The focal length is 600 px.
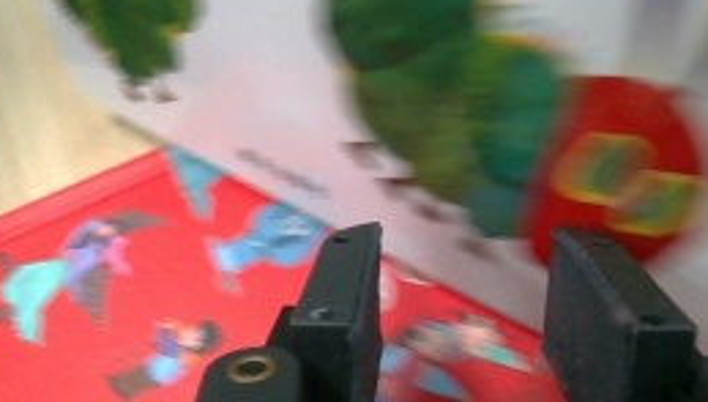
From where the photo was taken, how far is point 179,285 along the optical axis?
5.66 inches

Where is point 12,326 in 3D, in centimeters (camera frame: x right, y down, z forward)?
(-7.9, 3.0, 14.4)

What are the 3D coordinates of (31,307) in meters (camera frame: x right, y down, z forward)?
(-0.076, 0.025, 0.146)

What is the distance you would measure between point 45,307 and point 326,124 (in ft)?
0.27

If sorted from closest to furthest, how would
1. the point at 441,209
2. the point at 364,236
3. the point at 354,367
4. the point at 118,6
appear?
the point at 354,367 < the point at 364,236 < the point at 441,209 < the point at 118,6

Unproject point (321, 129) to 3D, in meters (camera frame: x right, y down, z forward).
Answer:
(-0.007, -0.015, 0.127)

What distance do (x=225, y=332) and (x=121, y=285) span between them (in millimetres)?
30

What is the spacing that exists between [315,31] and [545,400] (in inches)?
3.33

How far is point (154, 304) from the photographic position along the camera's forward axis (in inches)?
5.58

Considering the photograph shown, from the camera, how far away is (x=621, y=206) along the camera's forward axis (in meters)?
0.08

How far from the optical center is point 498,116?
9.8 cm

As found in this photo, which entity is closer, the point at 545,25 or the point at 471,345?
the point at 545,25

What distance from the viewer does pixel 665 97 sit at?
7.9 cm

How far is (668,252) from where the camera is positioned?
0.08 metres

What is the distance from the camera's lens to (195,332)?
0.14 meters

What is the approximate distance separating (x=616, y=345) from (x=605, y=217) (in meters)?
0.02

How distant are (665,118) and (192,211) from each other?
114mm

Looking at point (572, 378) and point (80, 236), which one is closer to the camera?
point (572, 378)

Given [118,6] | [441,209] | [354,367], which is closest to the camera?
[354,367]

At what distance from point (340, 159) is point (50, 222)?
0.08 m

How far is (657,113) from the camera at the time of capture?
0.08 meters

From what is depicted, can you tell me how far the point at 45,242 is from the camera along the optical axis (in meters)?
0.16

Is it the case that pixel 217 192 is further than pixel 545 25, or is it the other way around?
pixel 217 192
